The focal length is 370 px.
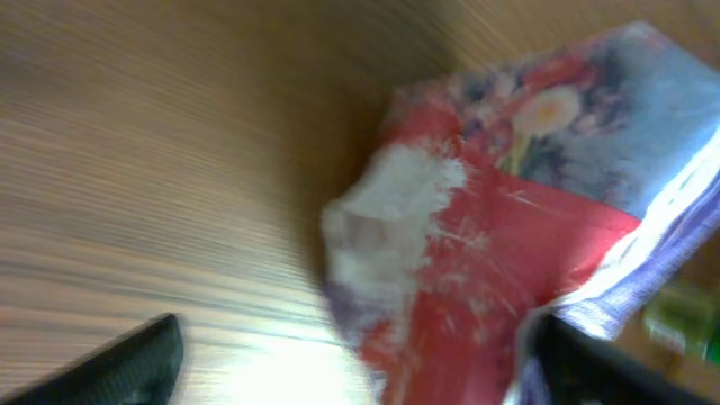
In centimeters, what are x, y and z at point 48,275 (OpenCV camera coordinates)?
(-11.5, 2.8, 13.5)

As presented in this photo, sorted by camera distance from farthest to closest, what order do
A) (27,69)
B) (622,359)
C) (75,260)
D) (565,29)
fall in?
(565,29), (75,260), (27,69), (622,359)

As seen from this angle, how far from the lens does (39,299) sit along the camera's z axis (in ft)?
0.446

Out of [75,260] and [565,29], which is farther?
[565,29]

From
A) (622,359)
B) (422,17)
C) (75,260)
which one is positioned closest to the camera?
(622,359)

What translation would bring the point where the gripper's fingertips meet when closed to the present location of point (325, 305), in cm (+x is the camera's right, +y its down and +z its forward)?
(-1.7, 2.1, 10.2)

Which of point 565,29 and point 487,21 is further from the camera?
point 565,29

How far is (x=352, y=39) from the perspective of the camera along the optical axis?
166 millimetres

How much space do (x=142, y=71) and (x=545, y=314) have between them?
0.153 metres

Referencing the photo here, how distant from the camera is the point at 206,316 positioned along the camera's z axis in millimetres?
169

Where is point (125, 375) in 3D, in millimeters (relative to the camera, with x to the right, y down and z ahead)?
(-47, 35, 73)

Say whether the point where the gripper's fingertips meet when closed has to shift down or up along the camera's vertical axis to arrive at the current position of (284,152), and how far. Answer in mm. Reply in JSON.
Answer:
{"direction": "up", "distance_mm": 57}

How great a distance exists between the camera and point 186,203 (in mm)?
151

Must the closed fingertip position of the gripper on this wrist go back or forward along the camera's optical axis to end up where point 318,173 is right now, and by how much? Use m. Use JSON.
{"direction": "forward", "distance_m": 0.082}

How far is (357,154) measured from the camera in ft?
0.601

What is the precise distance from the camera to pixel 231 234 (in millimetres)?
164

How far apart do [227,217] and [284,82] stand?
0.210 ft

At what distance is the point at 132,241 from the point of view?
146 millimetres

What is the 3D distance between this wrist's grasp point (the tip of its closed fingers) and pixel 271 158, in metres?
0.095

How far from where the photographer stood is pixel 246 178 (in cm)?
16.1

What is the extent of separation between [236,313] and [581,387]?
14.5cm

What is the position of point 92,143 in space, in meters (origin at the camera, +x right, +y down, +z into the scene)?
(-0.096, -0.021, 0.131)

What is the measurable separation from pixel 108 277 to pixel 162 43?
0.307 feet

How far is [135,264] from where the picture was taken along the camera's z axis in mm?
149

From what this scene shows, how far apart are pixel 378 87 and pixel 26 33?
132 mm

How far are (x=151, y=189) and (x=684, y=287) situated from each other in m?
0.574
